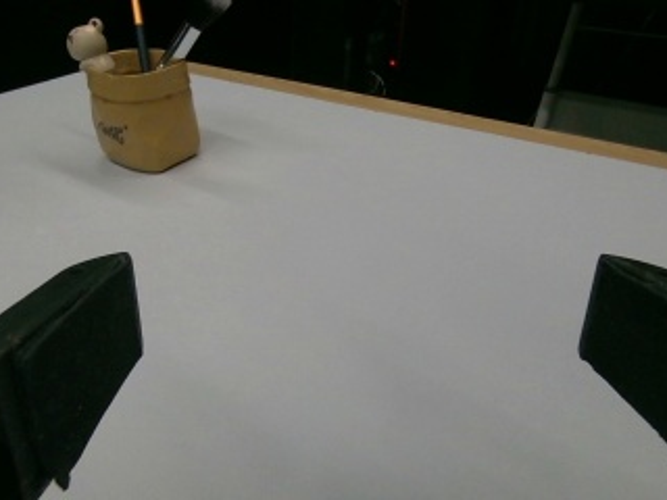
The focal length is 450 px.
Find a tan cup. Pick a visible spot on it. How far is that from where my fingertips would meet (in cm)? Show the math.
Where the fingertips would meet: at (353, 276), depth ≈ 11.2 cm
Tan cup: at (142, 101), depth ≈ 32.6 cm
Ahead = object depth - fingertip depth = 32.6 - 11.2 = 21.4 cm
Right of the fingertips ≈ -13.5 cm
Down from the fingertips ≈ -11.4 cm
Total distance = √(ahead² + right² + down²) = √(21.4² + (-13.5)² + (-11.4)²) = 27.8 cm
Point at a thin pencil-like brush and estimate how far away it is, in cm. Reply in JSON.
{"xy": [194, 26], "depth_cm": 32.8}
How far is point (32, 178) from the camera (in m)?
0.354
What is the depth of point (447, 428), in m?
0.178
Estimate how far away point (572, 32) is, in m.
1.380
